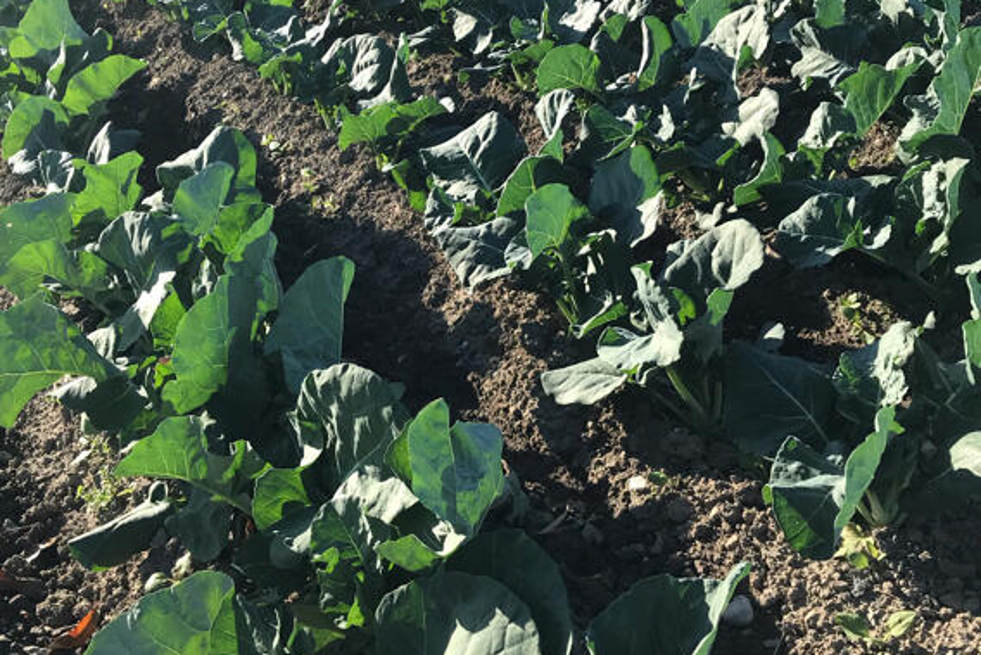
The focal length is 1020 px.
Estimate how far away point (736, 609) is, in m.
2.120
